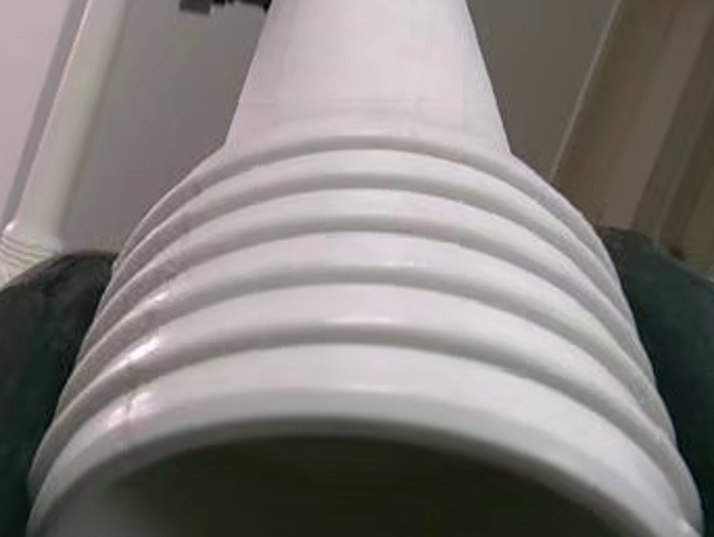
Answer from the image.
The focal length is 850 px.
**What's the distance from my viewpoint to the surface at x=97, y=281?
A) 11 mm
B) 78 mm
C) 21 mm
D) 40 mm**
B

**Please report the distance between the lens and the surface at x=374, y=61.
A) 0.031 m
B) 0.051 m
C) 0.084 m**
C

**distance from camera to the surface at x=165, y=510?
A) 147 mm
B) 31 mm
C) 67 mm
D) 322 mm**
C

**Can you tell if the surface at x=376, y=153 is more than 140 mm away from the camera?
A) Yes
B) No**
B

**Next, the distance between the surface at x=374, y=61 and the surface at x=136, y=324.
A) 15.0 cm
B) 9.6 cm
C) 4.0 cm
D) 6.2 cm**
C

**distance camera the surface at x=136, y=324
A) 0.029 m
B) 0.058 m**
B

